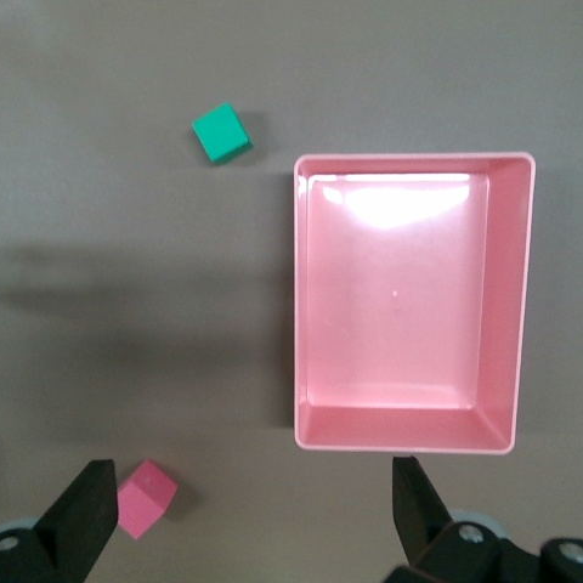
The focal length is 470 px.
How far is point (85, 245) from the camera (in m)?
0.616
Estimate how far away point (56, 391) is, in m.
0.654
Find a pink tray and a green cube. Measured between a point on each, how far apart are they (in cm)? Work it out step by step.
Pink tray: pixel (413, 239), depth: about 58.1 cm
Green cube: pixel (222, 134), depth: about 53.2 cm
Gap across the image: about 25.6 cm
Depth gap = 58.1 - 53.2 = 4.9 cm
Distance = sqrt(gap across the image^2 + depth gap^2) = sqrt(25.6^2 + 4.9^2) = 26.1 cm
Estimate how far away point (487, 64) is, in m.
0.543
